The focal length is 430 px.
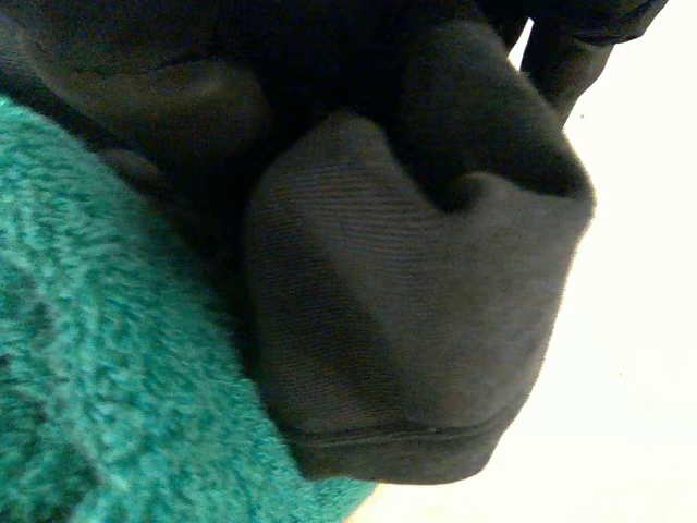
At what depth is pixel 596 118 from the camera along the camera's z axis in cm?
50.2

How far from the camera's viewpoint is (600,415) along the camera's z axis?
0.539 meters

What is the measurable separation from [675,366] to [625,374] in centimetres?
5.6

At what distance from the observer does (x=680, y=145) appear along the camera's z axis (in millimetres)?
491

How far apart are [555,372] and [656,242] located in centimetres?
19.6

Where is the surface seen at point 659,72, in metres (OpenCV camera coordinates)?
(0.360, -0.212, 0.486)

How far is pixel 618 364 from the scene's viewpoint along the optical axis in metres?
0.528

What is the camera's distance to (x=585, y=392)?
53.9cm

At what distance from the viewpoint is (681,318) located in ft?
1.674

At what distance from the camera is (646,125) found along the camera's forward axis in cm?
49.4

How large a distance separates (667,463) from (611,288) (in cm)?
23.3

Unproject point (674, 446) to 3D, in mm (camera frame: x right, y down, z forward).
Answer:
(409, 233, 527)

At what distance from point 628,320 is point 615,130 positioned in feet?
0.755

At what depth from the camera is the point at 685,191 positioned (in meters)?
0.494

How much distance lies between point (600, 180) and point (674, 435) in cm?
32.9

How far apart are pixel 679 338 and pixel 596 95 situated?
0.308 meters

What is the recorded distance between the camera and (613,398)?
53.4 centimetres

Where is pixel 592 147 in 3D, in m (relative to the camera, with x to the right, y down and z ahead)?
(0.295, -0.131, 0.506)
